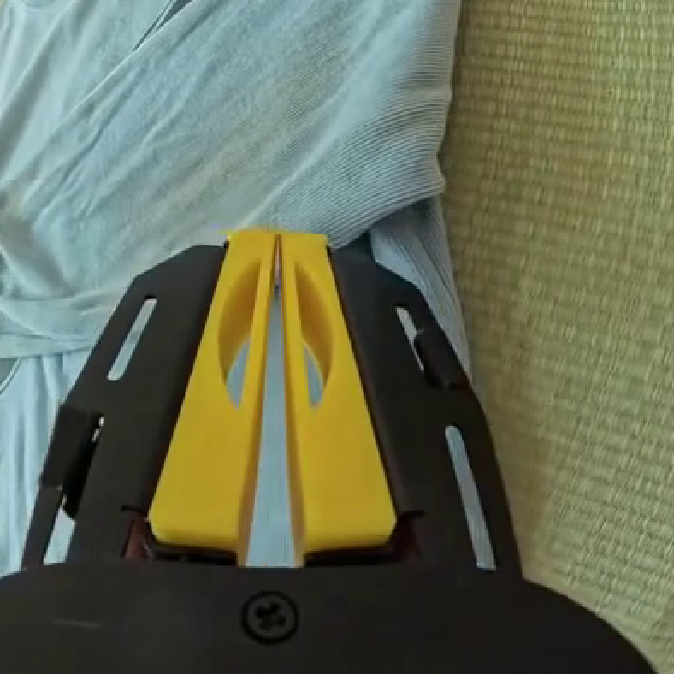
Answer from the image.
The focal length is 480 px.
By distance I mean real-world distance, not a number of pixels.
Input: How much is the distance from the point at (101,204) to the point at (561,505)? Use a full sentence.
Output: Measured point to point, the point at (101,204) and the point at (561,505) are 316 millimetres apart.
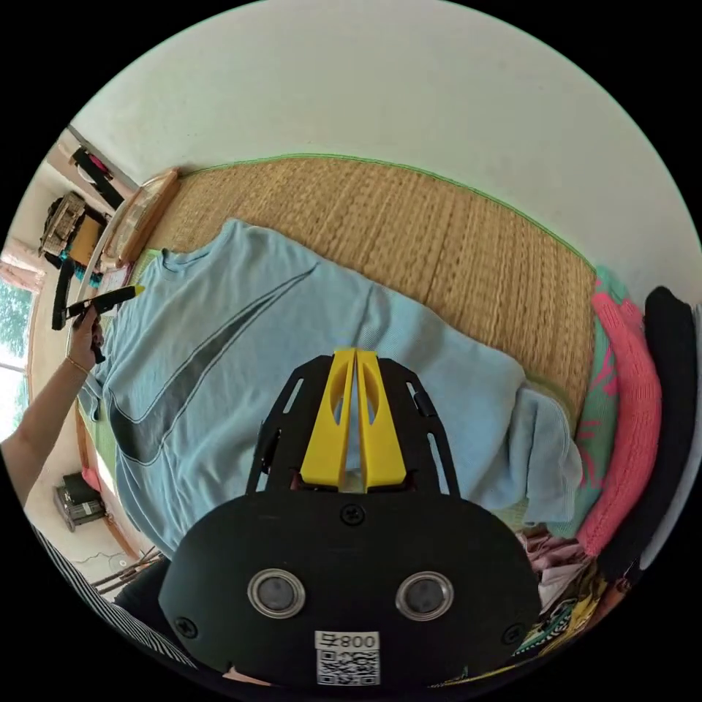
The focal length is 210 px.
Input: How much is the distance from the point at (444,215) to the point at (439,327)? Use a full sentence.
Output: Measured point to point, the point at (444,215) and the point at (439,327) are 171 millimetres apart.
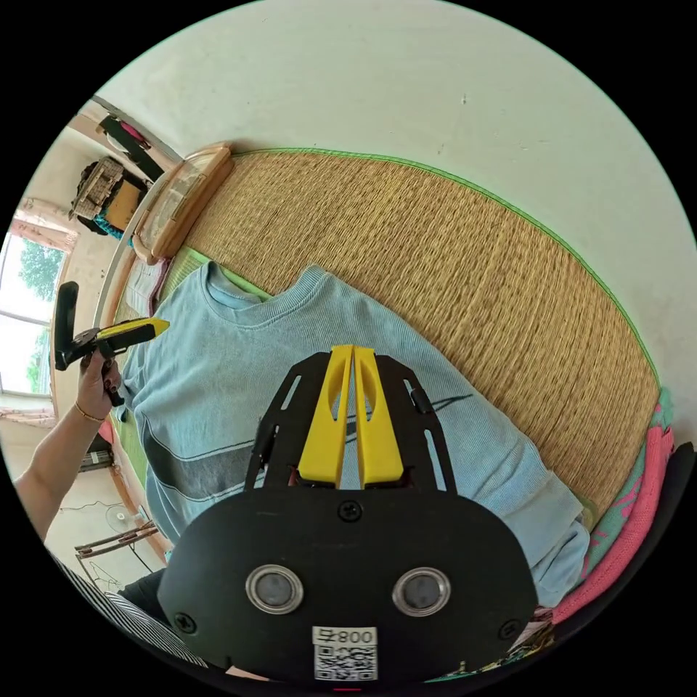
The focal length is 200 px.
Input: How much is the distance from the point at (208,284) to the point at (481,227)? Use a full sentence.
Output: Measured point to point, the point at (208,284) and the point at (481,227) are 391 millimetres apart.
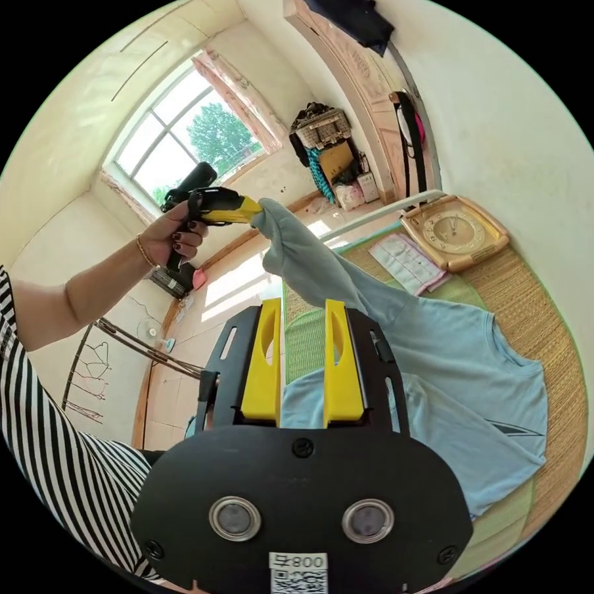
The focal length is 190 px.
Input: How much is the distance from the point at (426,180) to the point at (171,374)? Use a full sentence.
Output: Measured point to point, the point at (426,180) and the point at (171,374) are 3185 millimetres apart.
